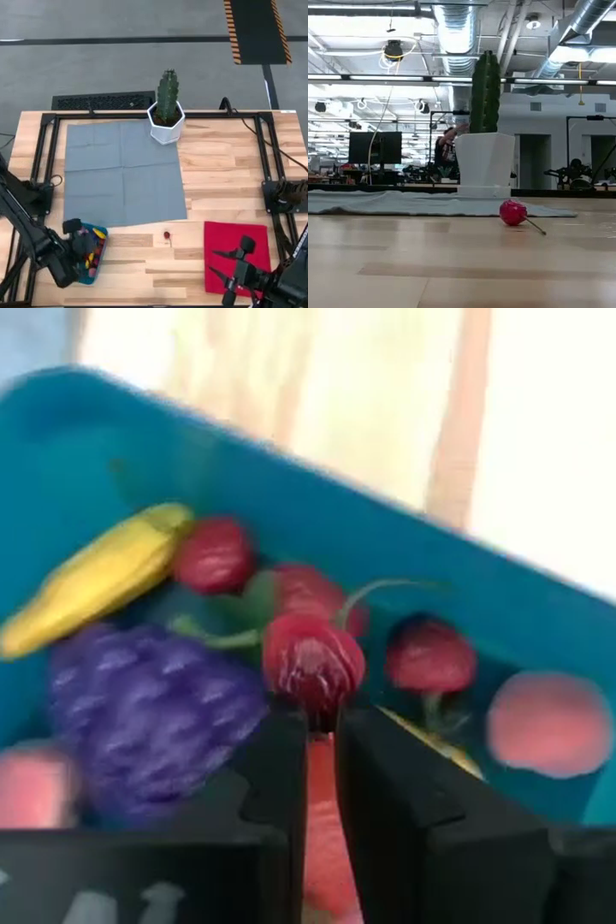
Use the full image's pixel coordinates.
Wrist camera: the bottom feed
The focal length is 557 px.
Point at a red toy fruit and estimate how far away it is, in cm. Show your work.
Pixel: (310, 664)
Edge pixels: (264, 637), (352, 694)
Span in the image = √((352 − 264)² + (694 − 637)²) = 105 px
True span ≈ 2.3 cm
Depth = focal length × true span ÷ span in the image = 557 × 2.3 ÷ 105 = 12.2 cm
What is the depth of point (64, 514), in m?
0.136
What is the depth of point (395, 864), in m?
0.067
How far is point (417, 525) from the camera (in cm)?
11.3
